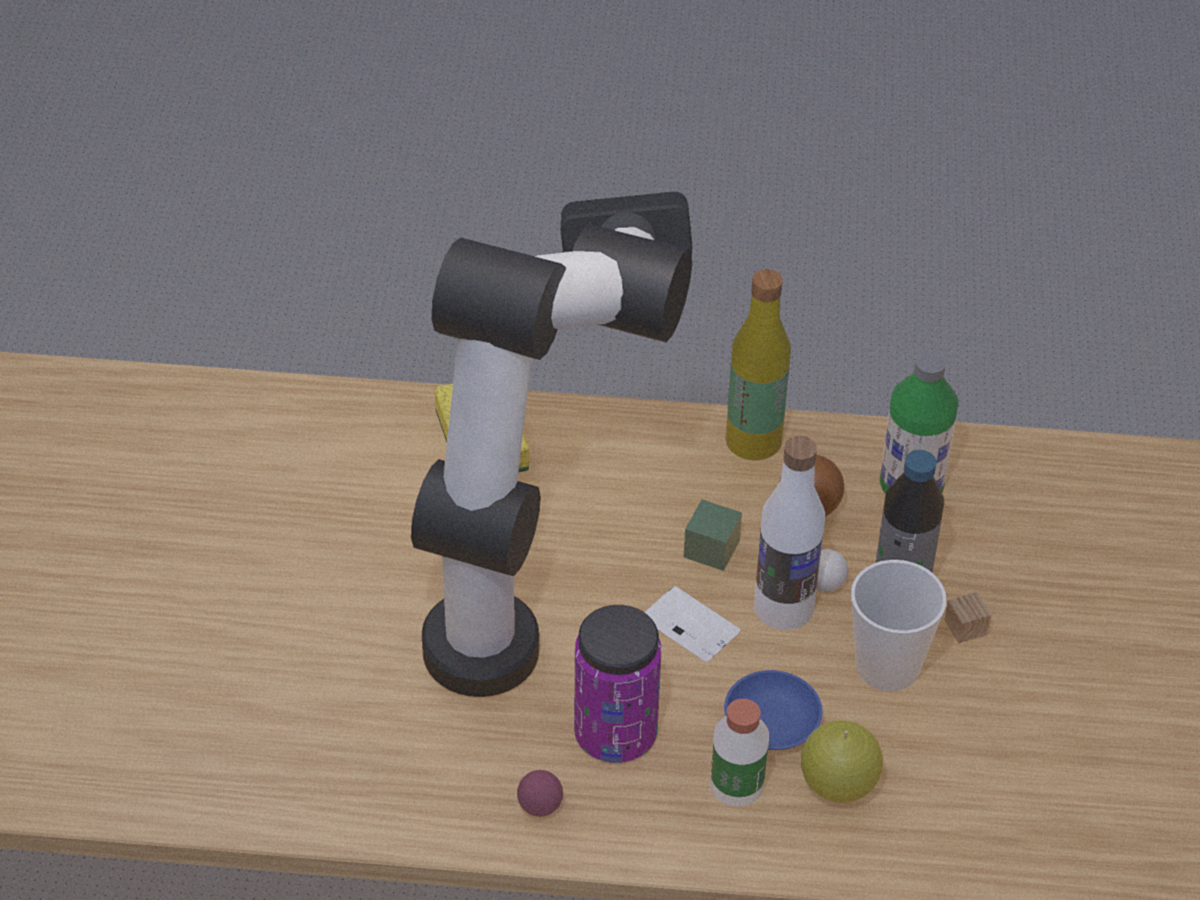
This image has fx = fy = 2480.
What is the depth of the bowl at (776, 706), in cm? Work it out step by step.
Physical size ≈ 8.5 cm
Opposite edges: (741, 679), (810, 733)
Size in pixels = √((810 − 741)² + (733 − 679)²) = 88 px
Depth = focal length × physical size / size in pixels = 2480 × 8.5 / 88 = 239.5 cm
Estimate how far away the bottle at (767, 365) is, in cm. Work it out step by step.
Physical size ≈ 5.9 cm
Opposite edges: (731, 362), (789, 367)
Size in pixels = √((789 − 731)² + (367 − 362)²) = 58 px
Depth = focal length × physical size / size in pixels = 2480 × 5.9 / 58 = 252.3 cm
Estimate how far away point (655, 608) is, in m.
2.46
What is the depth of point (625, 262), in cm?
219.6
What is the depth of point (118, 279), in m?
3.69
